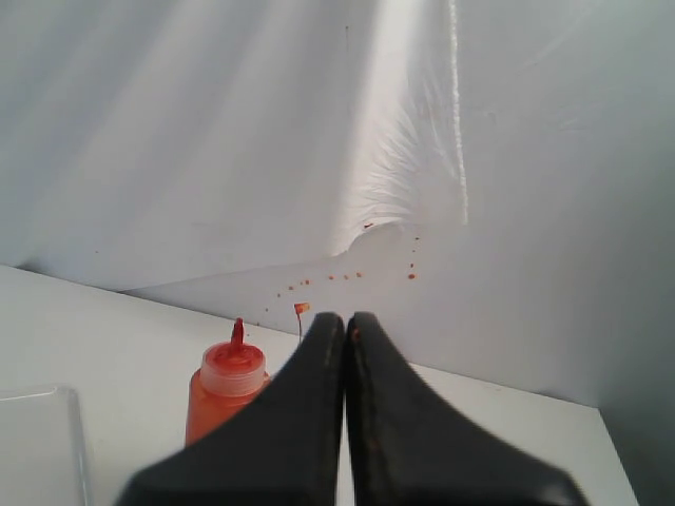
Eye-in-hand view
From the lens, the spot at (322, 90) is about 69.6 centimetres away.
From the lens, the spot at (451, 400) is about 73.6 centimetres away.
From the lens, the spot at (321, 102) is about 70.0 centimetres away.
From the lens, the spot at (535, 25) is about 63.5 centimetres away.
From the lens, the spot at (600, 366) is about 74.8 centimetres away.
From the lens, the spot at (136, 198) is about 83.0 centimetres away.
